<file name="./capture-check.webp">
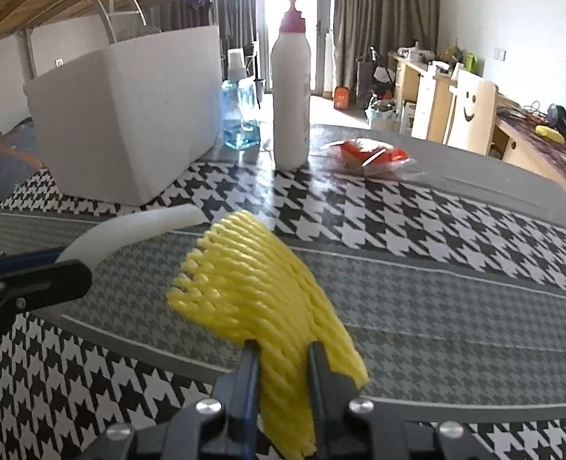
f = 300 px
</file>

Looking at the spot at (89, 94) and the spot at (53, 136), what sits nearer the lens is the spot at (89, 94).
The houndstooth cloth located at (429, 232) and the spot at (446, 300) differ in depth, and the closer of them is the spot at (446, 300).
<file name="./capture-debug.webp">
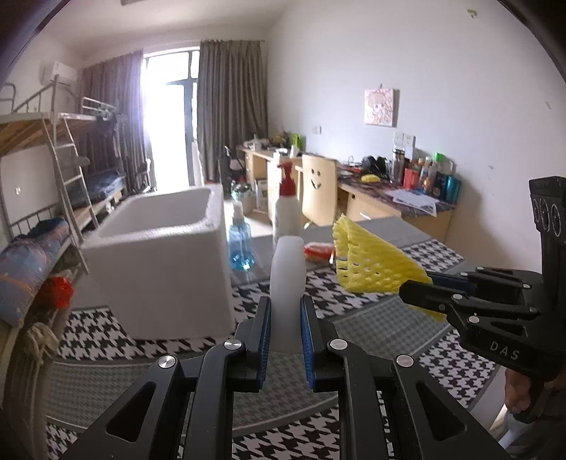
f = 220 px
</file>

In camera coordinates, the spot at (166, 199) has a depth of 30.9 centimetres.
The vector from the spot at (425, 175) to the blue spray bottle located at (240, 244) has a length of 115.2 centimetres.
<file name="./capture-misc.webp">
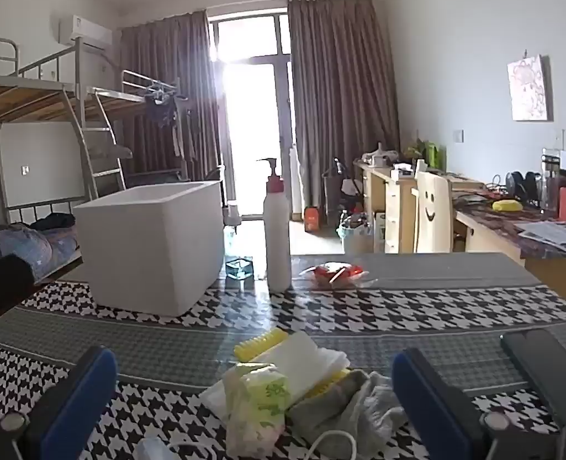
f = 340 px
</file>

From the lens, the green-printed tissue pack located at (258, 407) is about 24.2 centimetres away.
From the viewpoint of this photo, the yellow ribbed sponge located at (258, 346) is 34.0 centimetres away.
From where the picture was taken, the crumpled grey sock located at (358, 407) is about 24.3 centimetres away.
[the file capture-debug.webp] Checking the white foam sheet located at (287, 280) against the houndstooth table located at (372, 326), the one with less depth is the white foam sheet.
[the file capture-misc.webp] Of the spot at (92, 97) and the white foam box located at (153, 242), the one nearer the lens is the white foam box located at (153, 242).
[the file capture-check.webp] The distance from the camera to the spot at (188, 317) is 12.7 centimetres.
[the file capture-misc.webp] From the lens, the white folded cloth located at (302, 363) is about 29.6 centimetres away.
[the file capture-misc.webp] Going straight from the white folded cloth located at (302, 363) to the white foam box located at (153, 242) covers 24.7 centimetres.
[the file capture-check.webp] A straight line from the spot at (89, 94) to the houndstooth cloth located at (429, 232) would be 31.5 centimetres long.
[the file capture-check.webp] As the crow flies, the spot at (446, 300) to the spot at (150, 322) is 19.5 centimetres.
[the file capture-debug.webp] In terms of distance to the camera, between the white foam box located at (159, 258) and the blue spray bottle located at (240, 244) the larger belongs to the blue spray bottle.
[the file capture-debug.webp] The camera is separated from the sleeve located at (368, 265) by 14.5 centimetres.
